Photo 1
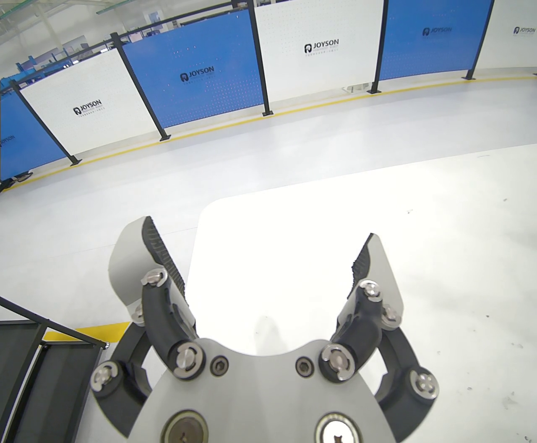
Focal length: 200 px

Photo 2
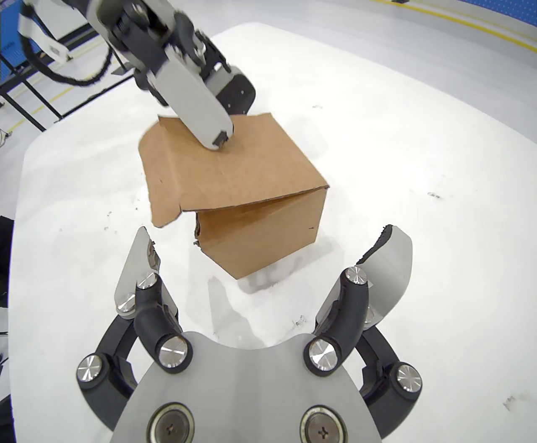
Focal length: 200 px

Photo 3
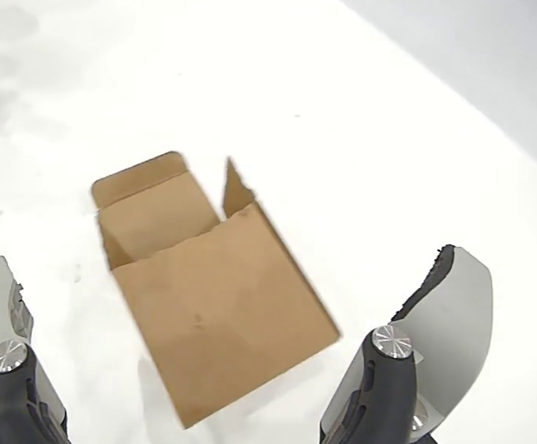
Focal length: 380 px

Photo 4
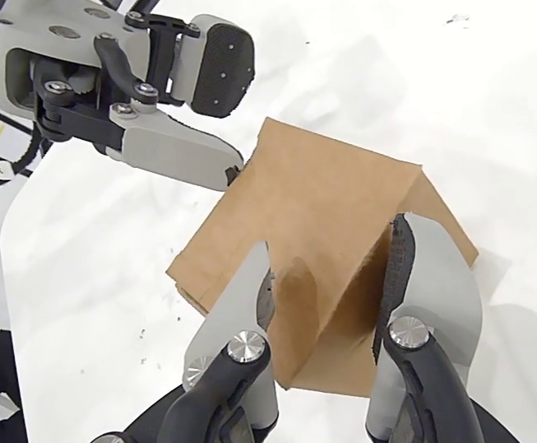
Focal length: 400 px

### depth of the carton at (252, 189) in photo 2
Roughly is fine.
11 centimeters.

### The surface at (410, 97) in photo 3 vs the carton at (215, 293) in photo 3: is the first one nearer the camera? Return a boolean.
False

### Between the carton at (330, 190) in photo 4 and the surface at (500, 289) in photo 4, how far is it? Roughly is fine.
Around 10 centimeters.

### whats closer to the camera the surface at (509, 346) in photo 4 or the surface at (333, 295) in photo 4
The surface at (333, 295) in photo 4 is nearer the lens.

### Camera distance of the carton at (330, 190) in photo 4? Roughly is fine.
About 13 centimeters.

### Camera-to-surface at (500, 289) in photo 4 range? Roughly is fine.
Close to 16 centimeters.

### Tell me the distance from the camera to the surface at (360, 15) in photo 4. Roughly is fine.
It's 29 centimeters away.

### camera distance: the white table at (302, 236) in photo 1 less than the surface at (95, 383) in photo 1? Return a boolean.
False

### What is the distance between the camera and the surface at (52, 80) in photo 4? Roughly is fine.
About 17 centimeters from the camera.

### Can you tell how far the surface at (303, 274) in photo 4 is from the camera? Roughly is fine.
Looks like 12 centimeters.

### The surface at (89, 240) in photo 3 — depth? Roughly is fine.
Roughly 26 centimeters from the viewpoint.

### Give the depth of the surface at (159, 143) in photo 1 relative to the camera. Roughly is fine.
The depth is 264 centimeters.

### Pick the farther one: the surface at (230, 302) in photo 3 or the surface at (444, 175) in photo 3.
The more distant is the surface at (444, 175) in photo 3.

